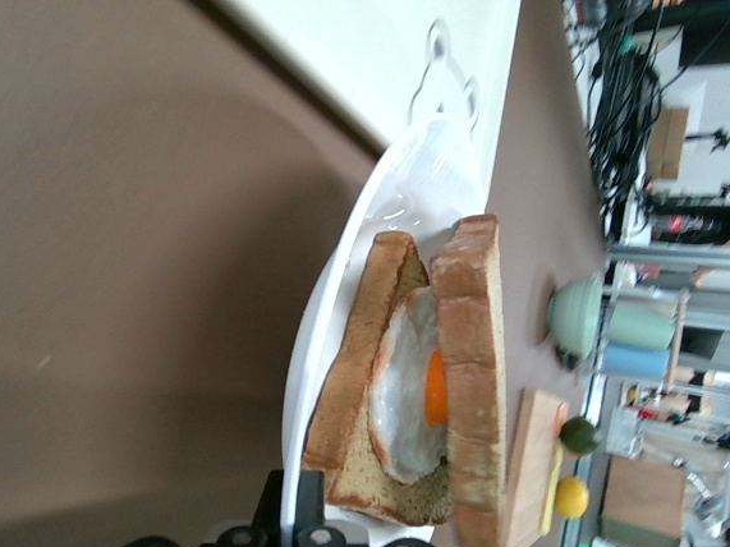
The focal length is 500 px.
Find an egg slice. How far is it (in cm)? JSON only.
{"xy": [407, 392], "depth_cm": 19.1}
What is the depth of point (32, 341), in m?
0.137
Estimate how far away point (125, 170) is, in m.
0.155
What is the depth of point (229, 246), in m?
0.195
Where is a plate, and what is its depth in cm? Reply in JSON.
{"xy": [425, 184], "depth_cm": 21.1}
